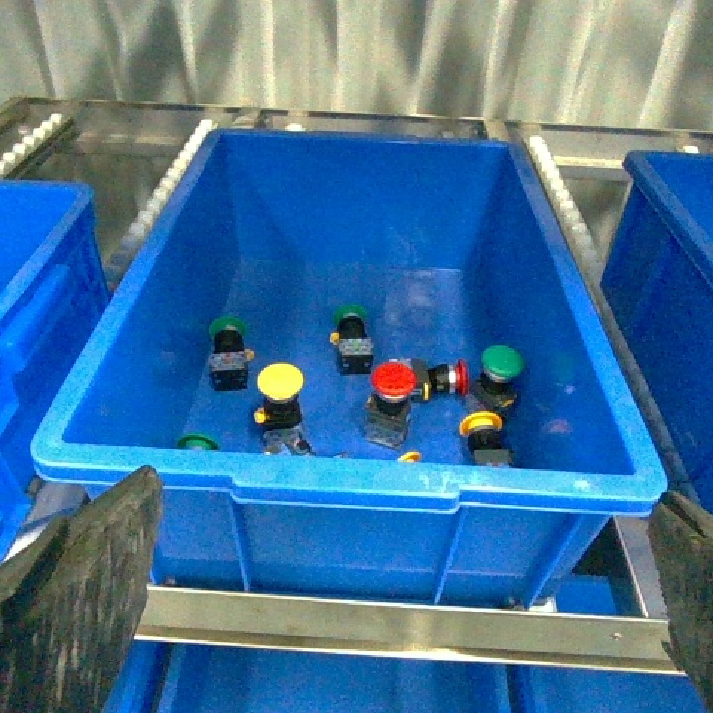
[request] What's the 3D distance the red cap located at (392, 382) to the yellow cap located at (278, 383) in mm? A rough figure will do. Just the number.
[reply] 99
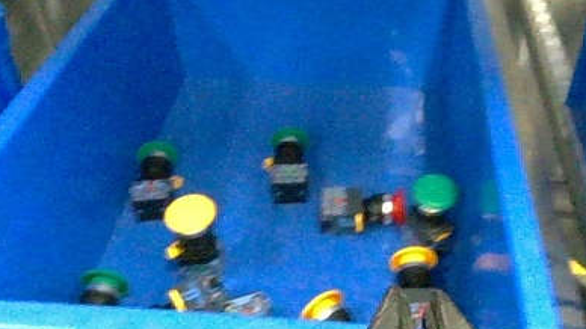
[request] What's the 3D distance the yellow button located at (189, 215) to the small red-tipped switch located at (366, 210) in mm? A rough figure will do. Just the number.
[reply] 160
